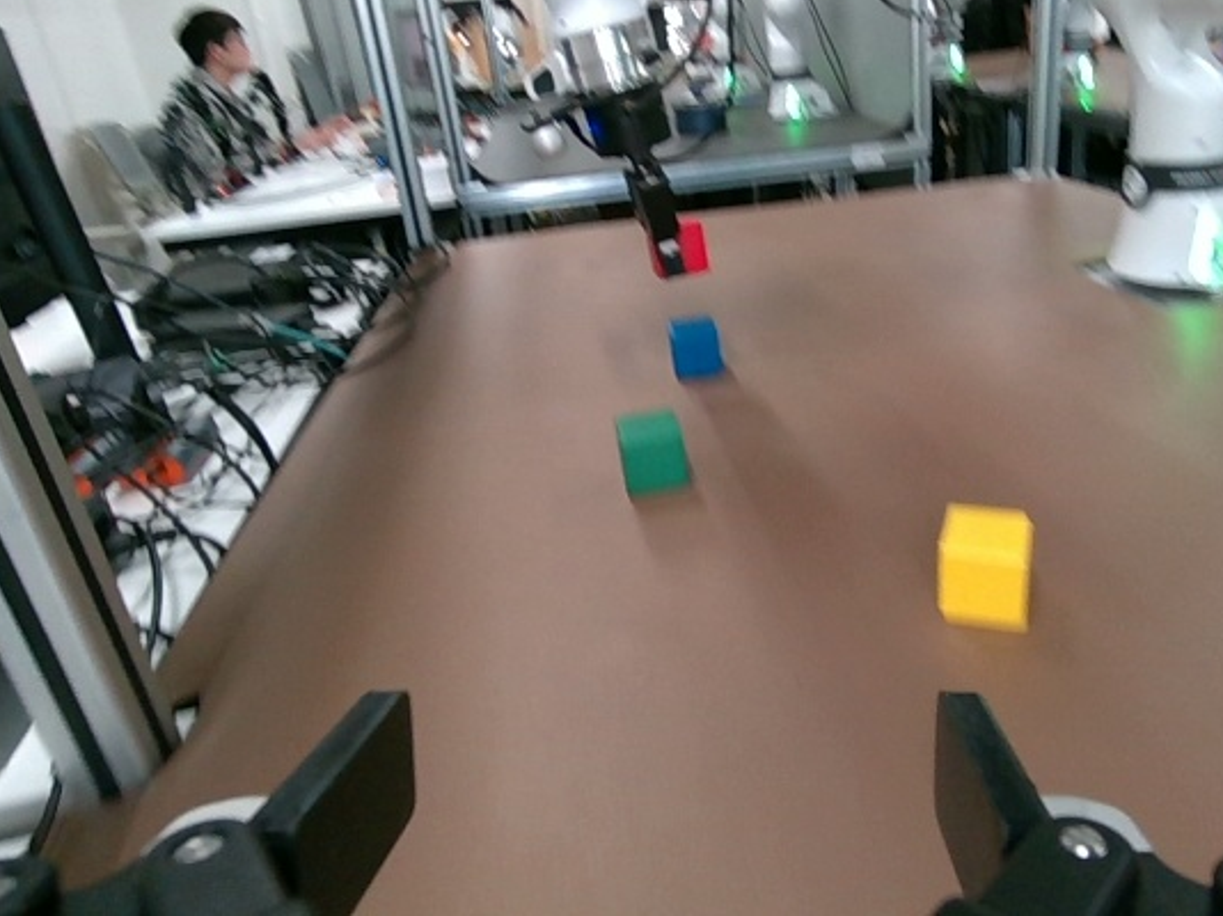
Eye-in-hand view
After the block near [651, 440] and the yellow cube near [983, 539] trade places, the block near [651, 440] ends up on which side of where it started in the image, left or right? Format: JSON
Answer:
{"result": "right"}
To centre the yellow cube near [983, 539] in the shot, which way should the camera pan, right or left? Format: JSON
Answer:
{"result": "right"}
